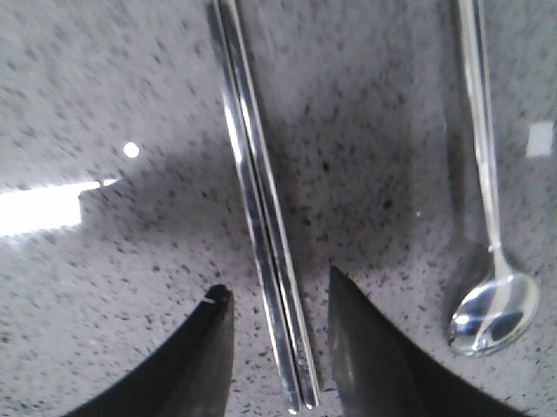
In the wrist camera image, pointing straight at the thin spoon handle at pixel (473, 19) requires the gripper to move up.
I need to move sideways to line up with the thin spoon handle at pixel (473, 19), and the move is 6.0 cm to the right.
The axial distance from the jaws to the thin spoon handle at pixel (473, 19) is 5.4 cm.
